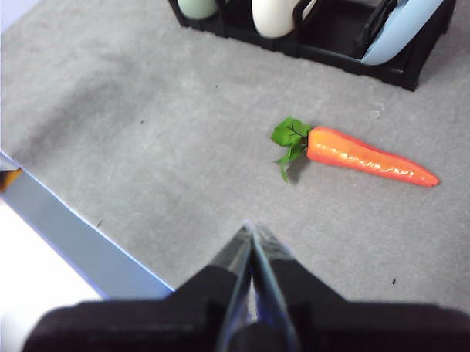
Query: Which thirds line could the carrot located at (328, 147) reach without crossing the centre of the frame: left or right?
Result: right
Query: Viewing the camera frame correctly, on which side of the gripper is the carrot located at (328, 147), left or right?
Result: right
